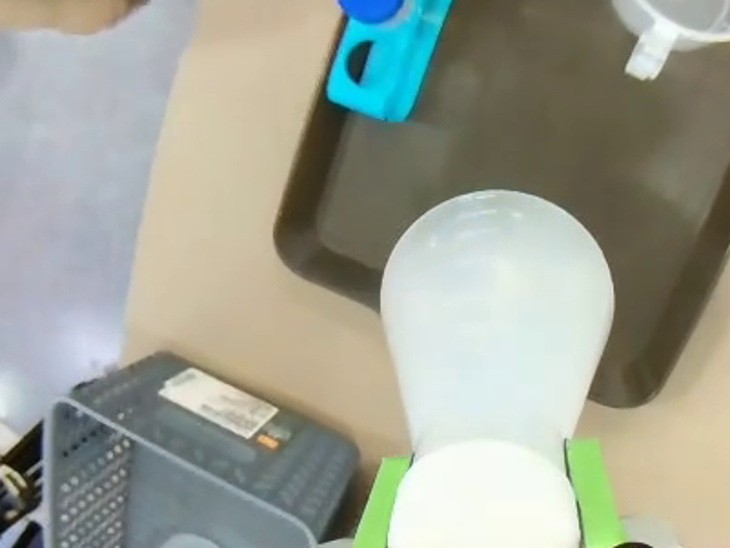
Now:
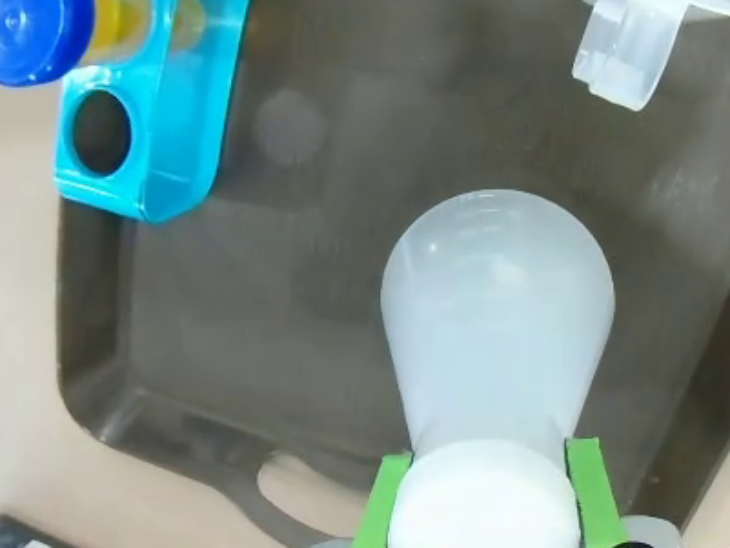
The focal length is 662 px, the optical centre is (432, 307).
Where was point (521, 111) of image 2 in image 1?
[595, 92]
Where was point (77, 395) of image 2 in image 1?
[284, 238]
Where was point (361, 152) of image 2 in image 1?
[501, 104]
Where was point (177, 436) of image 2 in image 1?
[348, 274]
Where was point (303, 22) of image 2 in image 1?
[477, 26]
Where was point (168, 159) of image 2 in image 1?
[398, 86]
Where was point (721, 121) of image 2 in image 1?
[708, 109]
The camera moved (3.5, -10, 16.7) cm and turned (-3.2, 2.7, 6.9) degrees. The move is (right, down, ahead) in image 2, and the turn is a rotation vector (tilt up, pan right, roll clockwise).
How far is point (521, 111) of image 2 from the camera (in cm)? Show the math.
Match in image 1: (595, 92)
Lens distortion: too large to triangulate
Depth by eye ≈ 23.2 cm
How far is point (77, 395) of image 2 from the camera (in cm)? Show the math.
Match in image 1: (284, 238)
Lens distortion: too large to triangulate
Depth by eye ≈ 27.8 cm
